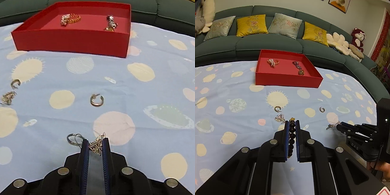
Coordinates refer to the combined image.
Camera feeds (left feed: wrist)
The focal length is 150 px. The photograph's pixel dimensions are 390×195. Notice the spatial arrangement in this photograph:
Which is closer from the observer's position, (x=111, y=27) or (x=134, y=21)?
(x=111, y=27)

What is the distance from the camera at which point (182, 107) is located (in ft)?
0.602

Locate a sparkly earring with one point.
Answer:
[98, 143]

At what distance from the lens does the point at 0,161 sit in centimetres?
13.2

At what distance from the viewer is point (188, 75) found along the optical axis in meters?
0.230

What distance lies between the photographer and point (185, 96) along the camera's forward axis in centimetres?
19.6

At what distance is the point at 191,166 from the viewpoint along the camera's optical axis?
0.424 ft

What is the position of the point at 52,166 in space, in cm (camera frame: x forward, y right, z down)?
(13.5, -4.7, 7.1)

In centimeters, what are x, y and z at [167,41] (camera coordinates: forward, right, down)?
(30.8, 16.9, -13.7)

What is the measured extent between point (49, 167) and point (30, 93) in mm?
114

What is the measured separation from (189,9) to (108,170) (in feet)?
3.458

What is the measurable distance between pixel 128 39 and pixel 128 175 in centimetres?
20.9

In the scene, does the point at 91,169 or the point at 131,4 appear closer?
the point at 91,169

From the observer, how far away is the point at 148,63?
0.245m

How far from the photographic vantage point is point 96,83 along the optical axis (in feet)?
0.696

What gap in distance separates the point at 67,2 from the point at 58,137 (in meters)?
0.424

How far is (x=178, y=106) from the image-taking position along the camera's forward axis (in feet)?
0.606
